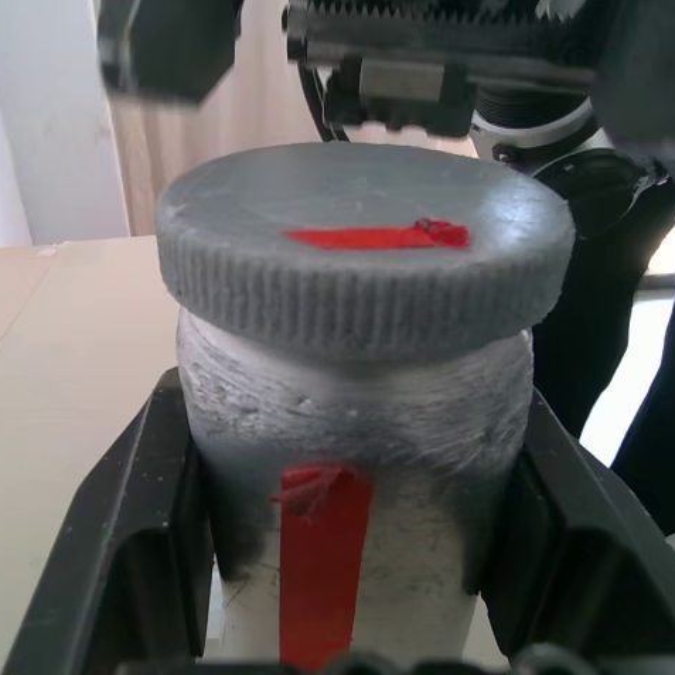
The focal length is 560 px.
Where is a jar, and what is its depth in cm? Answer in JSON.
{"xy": [354, 476], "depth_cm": 5.8}
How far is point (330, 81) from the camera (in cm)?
11.4
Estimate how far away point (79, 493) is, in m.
0.063
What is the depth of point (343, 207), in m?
0.062
